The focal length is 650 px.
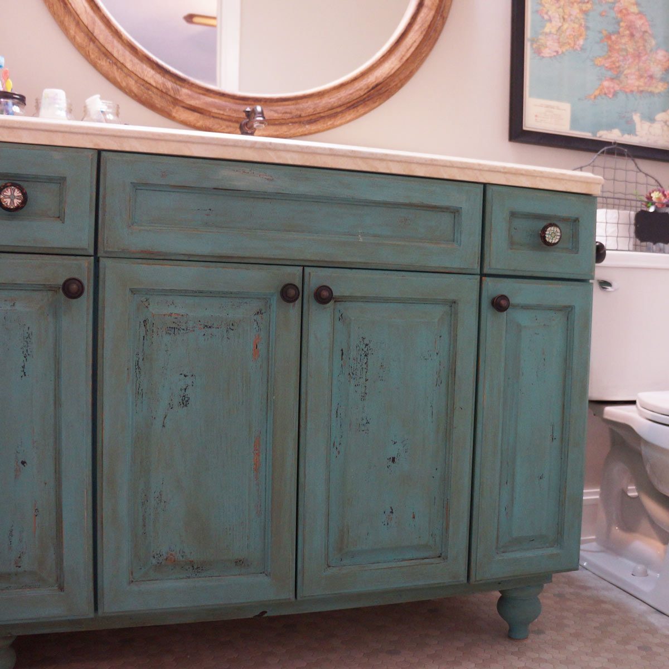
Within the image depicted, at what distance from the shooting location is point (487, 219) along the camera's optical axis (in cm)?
111

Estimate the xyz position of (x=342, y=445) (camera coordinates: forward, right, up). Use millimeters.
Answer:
(1053, 13, -181)

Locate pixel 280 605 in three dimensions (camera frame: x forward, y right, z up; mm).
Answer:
(1060, -88, -444)

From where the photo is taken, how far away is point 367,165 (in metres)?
1.03

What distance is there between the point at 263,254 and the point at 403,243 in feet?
0.77

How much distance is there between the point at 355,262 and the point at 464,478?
419 mm

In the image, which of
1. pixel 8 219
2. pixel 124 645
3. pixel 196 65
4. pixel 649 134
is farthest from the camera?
pixel 649 134

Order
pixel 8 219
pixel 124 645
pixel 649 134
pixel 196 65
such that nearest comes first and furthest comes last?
1. pixel 8 219
2. pixel 124 645
3. pixel 196 65
4. pixel 649 134

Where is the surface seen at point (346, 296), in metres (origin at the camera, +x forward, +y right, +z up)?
(1.04, 0.02, 0.06)

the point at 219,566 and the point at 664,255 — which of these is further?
the point at 664,255

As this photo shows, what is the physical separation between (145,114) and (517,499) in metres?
1.10

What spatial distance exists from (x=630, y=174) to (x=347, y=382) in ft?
4.13

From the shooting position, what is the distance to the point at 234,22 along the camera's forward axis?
1.43 metres

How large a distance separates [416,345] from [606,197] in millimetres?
1028

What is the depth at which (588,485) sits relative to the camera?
71.7 inches

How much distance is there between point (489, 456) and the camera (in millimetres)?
1128

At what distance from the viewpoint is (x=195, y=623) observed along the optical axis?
1.31 m

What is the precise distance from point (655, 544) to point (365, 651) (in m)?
0.79

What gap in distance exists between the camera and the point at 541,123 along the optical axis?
5.61 feet

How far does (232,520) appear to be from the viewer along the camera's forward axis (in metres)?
1.02

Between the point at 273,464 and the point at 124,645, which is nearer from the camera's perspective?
the point at 273,464

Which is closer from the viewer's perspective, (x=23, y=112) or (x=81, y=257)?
(x=81, y=257)

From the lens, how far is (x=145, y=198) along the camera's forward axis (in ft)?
3.12
